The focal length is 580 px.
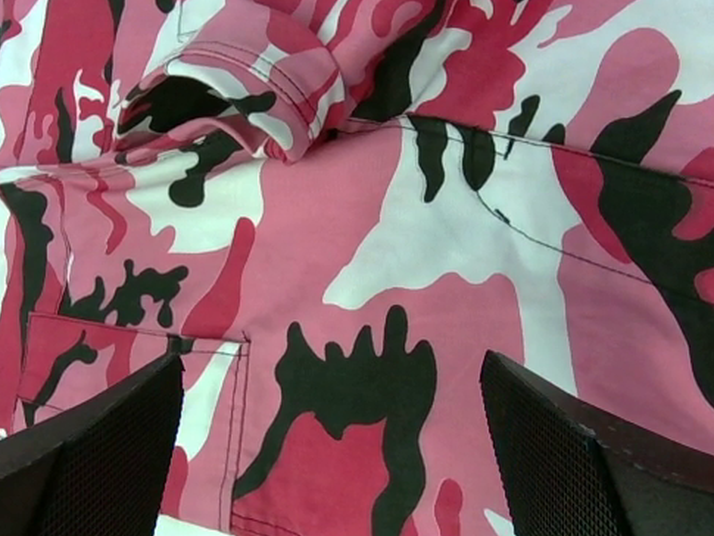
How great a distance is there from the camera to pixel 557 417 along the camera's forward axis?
10.0 centimetres

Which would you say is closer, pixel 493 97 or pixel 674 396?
pixel 674 396

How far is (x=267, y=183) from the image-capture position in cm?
33.2

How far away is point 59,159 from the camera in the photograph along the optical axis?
437 mm

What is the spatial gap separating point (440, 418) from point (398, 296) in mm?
64

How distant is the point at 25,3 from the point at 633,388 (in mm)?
539

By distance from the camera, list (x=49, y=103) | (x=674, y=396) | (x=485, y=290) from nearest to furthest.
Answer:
(x=674, y=396), (x=485, y=290), (x=49, y=103)

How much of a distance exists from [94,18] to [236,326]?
0.280 m

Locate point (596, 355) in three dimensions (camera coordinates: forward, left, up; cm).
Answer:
(24.7, -10.2, -3.8)

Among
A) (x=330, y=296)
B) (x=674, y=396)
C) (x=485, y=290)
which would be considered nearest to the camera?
(x=674, y=396)

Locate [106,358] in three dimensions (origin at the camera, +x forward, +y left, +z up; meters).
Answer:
(0.385, 0.171, -0.062)

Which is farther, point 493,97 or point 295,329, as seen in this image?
point 295,329

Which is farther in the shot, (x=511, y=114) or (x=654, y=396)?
(x=511, y=114)

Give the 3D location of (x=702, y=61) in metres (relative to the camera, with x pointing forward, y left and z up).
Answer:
(0.243, -0.143, 0.085)

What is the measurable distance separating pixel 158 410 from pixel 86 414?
0.026 m

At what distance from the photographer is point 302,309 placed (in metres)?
0.320

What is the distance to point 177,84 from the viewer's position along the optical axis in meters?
0.329

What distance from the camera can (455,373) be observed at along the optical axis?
270mm

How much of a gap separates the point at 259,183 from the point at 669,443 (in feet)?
0.909

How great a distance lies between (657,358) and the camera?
0.793ft

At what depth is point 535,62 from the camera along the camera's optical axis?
27.0 centimetres

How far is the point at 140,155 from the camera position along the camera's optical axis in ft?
1.167

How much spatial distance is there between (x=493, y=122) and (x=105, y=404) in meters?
0.228
